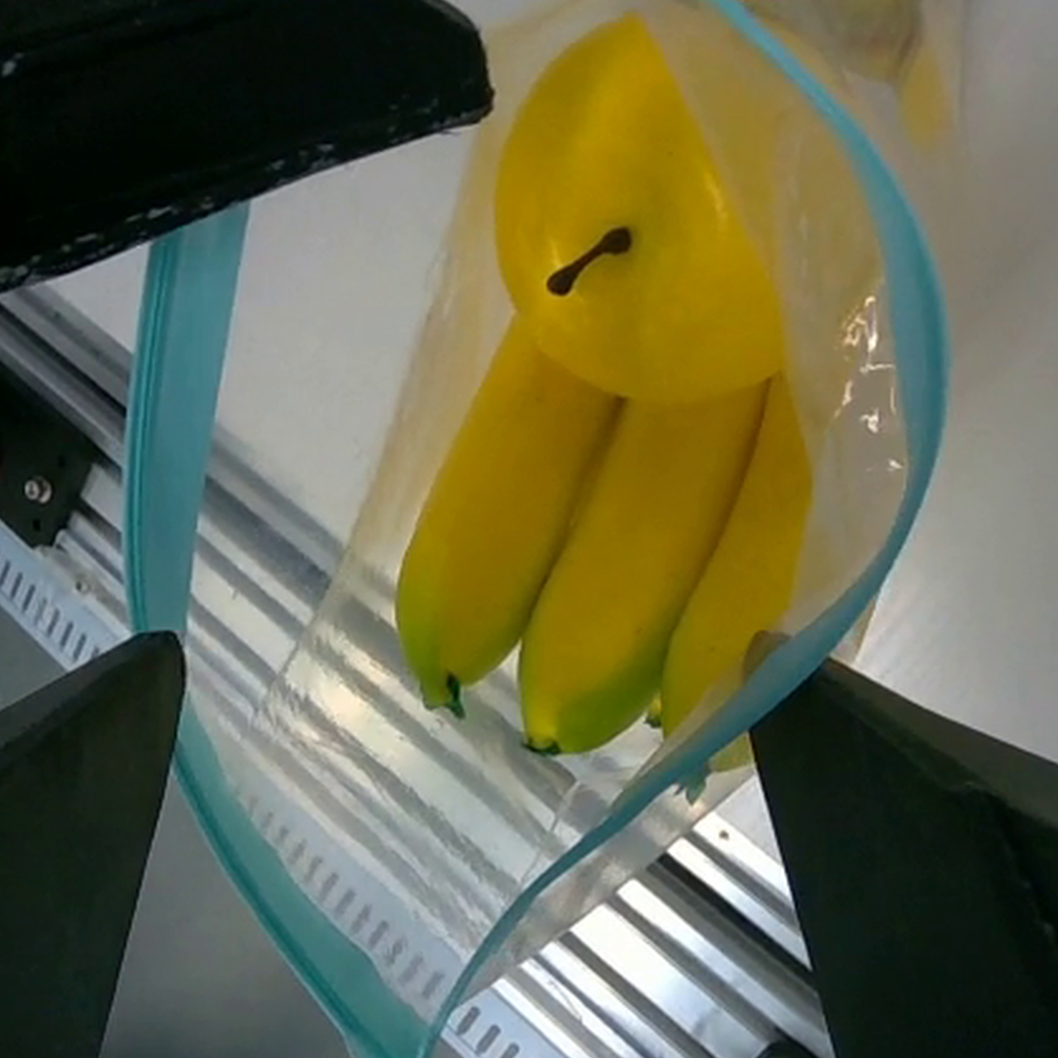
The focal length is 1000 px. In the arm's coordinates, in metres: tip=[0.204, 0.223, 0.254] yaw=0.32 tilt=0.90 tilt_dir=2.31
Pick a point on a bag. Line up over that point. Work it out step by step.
Bag: pixel (659, 469)
Spot straight below the gripper: (657, 569)
Gap right in the picture ≈ 0.001 m
Gap up in the picture ≈ 0.025 m
Picture right, in the arm's axes = (cos(yaw), sin(yaw)) = (cos(0.32), sin(0.32)) = (0.949, 0.315)
Picture up, in the arm's axes = (-sin(yaw), cos(yaw)) = (-0.315, 0.949)
Move = gap right × picture right + gap up × picture up = 0.001 × (0.949, 0.315) + 0.025 × (-0.315, 0.949) = (-0.007, 0.024) m
Goal = tip + move = (0.204, 0.223) + (-0.007, 0.024) = (0.197, 0.247) m
Distance to move = √((-0.007)² + 0.024²) = 0.025 m
Lined up to begin with (within 0.02 m)? 0.025 ≥ 0.02, so no
